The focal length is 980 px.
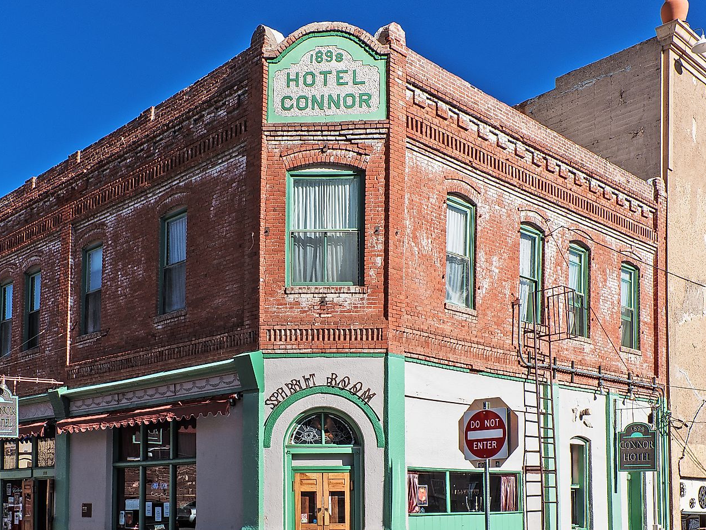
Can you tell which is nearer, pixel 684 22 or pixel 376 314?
pixel 376 314

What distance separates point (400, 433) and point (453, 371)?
2.15 meters

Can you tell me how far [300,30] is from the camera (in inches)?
691

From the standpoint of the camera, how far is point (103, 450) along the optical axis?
1984 centimetres

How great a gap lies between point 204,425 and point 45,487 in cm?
678

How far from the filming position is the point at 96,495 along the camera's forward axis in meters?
19.8

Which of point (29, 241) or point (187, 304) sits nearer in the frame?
point (187, 304)

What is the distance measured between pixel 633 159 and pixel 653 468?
27.9 feet

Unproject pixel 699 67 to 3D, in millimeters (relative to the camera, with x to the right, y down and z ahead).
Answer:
(9220, -5223, 27569)

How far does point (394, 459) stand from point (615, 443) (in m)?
8.24

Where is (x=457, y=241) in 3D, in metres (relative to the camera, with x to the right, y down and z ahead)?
(1.97, -0.43, 18.93)

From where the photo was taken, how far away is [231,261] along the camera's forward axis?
17573 mm

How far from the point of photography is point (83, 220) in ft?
72.1

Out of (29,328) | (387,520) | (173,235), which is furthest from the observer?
(29,328)

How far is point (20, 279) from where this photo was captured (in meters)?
24.1

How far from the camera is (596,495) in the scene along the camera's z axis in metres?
21.7

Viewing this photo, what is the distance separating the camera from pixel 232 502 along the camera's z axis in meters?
16.5

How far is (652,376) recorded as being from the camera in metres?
24.5

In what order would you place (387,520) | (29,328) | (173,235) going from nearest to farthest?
(387,520) → (173,235) → (29,328)

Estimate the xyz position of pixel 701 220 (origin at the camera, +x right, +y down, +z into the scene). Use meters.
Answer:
(9.36, -1.14, 27.42)

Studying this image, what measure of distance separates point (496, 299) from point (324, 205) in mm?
4401

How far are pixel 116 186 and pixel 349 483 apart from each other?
344 inches
